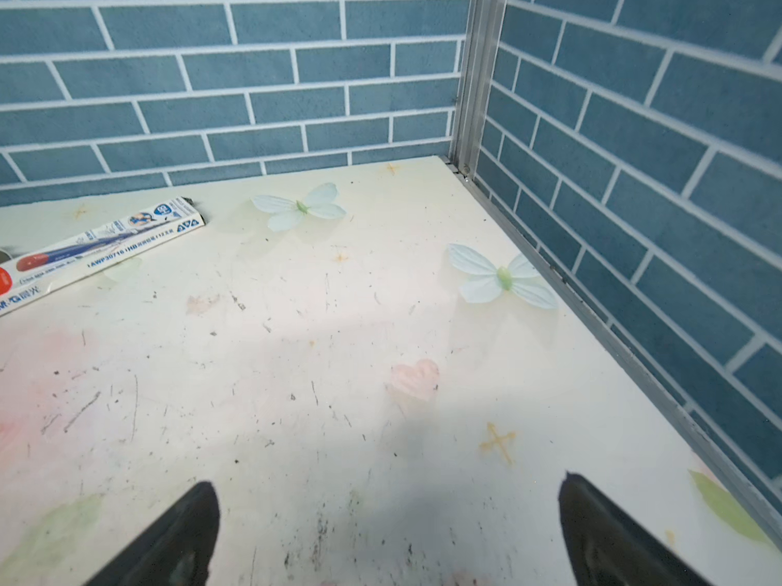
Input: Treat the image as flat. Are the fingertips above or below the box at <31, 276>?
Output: Below.
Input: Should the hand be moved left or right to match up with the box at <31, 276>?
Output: Left.
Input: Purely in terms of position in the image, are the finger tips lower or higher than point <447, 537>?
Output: Higher.
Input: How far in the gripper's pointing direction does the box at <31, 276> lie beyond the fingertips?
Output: About 22 centimetres.
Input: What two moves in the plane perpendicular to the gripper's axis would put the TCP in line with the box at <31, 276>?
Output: 31 centimetres to the left, 4 centimetres down.
